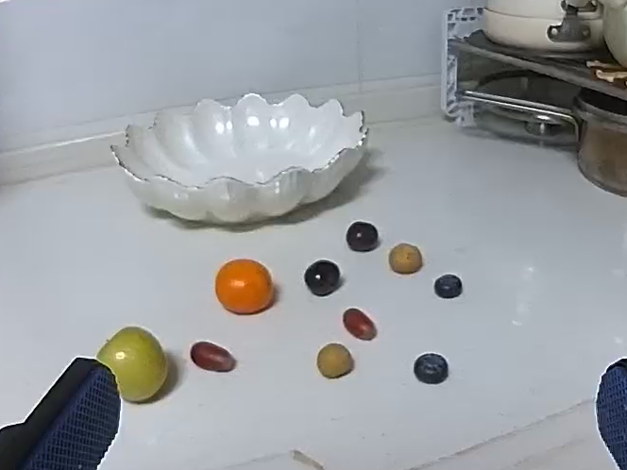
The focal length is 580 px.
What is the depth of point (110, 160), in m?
0.741
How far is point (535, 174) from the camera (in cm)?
67.3
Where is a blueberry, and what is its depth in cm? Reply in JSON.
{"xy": [432, 366], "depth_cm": 36.4}
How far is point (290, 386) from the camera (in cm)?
36.6
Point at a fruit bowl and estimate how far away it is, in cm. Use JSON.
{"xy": [311, 141], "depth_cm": 71.4}
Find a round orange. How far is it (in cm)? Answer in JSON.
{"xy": [243, 286], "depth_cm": 43.1}
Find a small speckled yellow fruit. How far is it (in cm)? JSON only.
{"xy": [138, 362], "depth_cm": 33.6}
